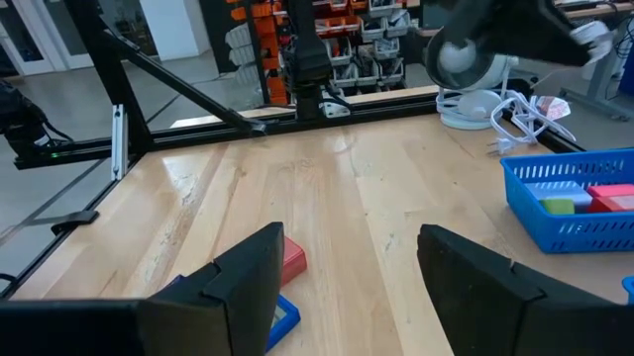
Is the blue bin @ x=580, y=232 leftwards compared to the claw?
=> no
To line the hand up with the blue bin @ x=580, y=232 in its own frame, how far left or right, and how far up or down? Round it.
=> Shift 23 cm right and 10 cm down.
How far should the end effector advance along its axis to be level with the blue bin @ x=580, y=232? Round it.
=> 16 cm more.
